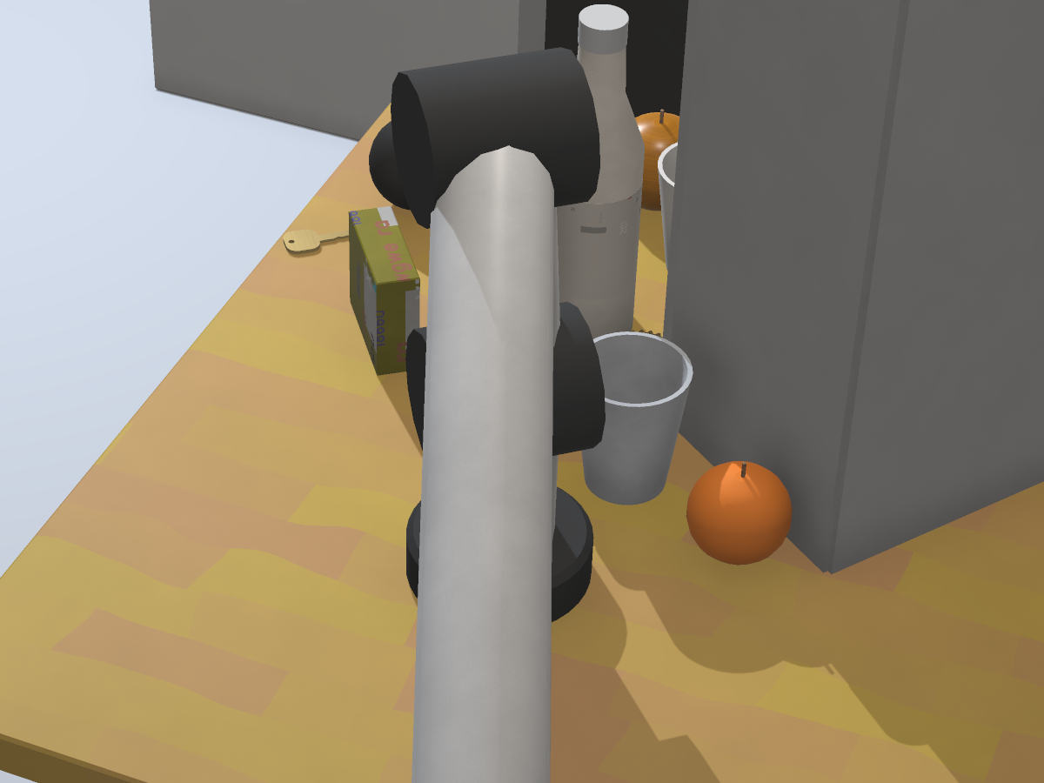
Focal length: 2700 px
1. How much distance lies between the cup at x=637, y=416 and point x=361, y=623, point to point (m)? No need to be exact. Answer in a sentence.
The segment joining the cup at x=637, y=416 and point x=361, y=623 has a length of 0.2 metres.
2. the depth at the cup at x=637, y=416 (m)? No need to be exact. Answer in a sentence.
The photo places the cup at x=637, y=416 at a depth of 1.6 metres.
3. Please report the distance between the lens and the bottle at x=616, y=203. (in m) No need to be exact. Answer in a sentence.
Measured from the camera, the bottle at x=616, y=203 is 1.7 metres away.
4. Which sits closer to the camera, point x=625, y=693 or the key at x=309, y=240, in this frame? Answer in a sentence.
In the comparison between point x=625, y=693 and the key at x=309, y=240, the closer to the camera is point x=625, y=693.
